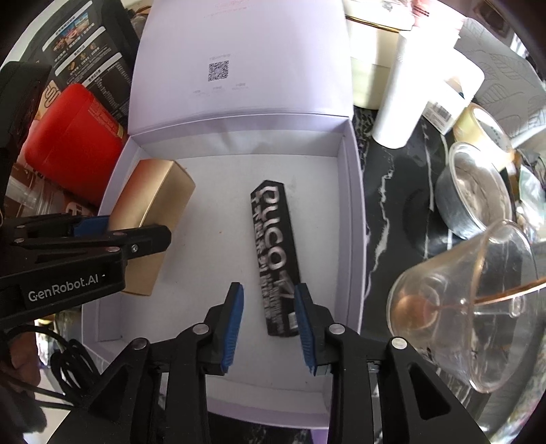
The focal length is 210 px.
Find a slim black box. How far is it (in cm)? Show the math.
Pixel: (275, 248)
Endpoints: (268, 180), (286, 336)
Apparent span = sqrt((286 - 268)**2 + (336 - 180)**2) = 157 px
Physical span ~ 12.4 cm
Depth = focal length * physical span / apparent span = 210 * 12.4 / 157 = 16.6 cm
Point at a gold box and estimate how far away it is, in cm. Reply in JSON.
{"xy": [156, 195], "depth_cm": 12.8}
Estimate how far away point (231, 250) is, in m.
0.180
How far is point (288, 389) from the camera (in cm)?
14.0
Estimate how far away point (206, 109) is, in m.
0.153
